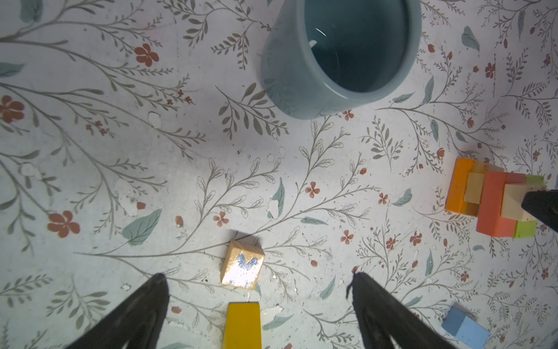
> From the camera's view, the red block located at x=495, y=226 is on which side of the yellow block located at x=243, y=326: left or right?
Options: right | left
right
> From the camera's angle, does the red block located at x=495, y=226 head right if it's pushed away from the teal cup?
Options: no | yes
yes
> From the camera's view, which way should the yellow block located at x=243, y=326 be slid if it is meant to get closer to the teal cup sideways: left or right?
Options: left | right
right
